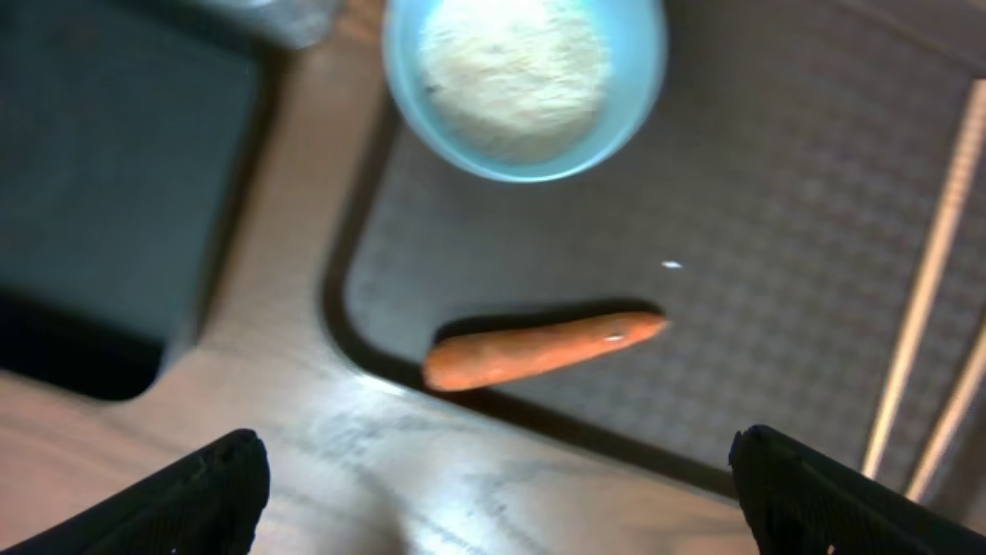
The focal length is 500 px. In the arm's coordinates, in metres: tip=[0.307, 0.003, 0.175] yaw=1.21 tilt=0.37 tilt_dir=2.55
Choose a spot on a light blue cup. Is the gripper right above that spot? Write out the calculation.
Light blue cup: at (635, 39)
Spot straight below the gripper: (465, 309)
Offset right in the image ≈ 0.078 m
Offset up in the image ≈ 0.133 m
Image right, in the arm's axes = (cos(yaw), sin(yaw)) = (cos(1.21), sin(1.21)) = (0.353, 0.936)
Image up, in the arm's axes = (-sin(yaw), cos(yaw)) = (-0.936, 0.353)
Move = offset right × image right + offset up × image up = 0.078 × (0.353, 0.936) + 0.133 × (-0.936, 0.353) = (-0.097, 0.120) m
Target = tip + move = (0.307, 0.003) + (-0.097, 0.120) = (0.210, 0.123) m
Distance to move = √((-0.097)² + 0.120²) = 0.154 m
Lined up (within 0.02 m)? 0.154 ≥ 0.02, so no
